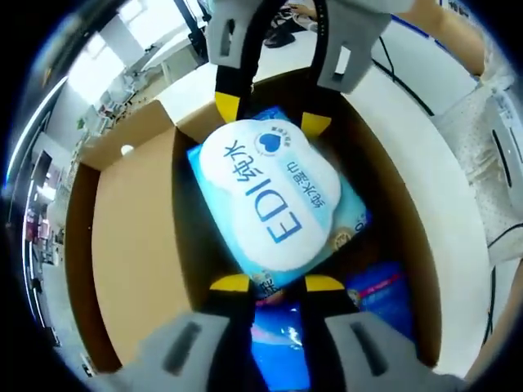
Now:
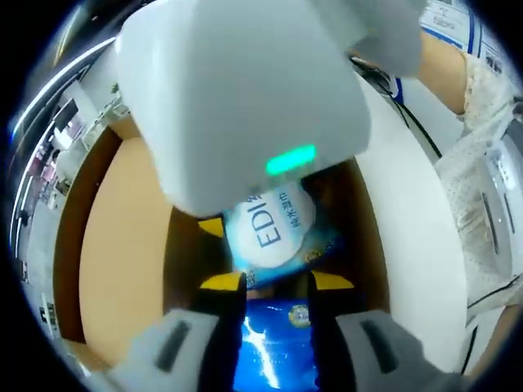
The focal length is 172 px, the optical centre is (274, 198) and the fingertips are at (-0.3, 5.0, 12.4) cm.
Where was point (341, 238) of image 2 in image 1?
[369, 213]
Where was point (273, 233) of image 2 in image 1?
[289, 220]
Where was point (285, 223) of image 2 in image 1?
[304, 203]
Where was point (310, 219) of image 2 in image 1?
[336, 193]
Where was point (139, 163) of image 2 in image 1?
[125, 184]
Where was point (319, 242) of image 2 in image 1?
[349, 221]
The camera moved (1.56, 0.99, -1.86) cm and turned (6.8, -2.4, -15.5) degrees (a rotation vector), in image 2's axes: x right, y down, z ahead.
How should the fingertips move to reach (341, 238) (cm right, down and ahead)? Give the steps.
Same point in image 1: (369, 213)
Lens distortion: too large to triangulate
Estimated depth ≈ 13.7 cm
Right of the camera ≈ 5.8 cm
Down from the camera ≈ 3.4 cm
From the fingertips = (right, down, depth) − fingertips = (5.8, 3.4, 13.7) − (-0.3, 5.0, 12.4) = (6.1, -1.6, 1.3) cm
Is that point where the fingertips would close? no
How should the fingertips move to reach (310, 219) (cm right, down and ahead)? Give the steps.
Same point in image 1: (336, 193)
Lens distortion: small
Without the rotation = (336, 193) rotated by (-6.8, 2.4, 15.5) degrees = (341, 232)
Disparity in x = 341 − 310 = 31 px
Pixels from centre = 341 − 274 = 67 px
Depth = (focal length × move right − pixels from centre × move ahead) / disparity = (172 × 1.56 − 67 × (-1.86)) / 31 = (268.32 − (-124.62)) / 31 = 392.94 / 31 = 12.7 cm
Right of the camera ≈ 2.8 cm
Down from the camera ≈ 1.6 cm
From the fingertips = (right, down, depth) − fingertips = (2.8, 1.6, 12.7) − (-0.3, 5.0, 12.4) = (3.1, -3.4, 0.3) cm
Is that point where the fingertips would close? no
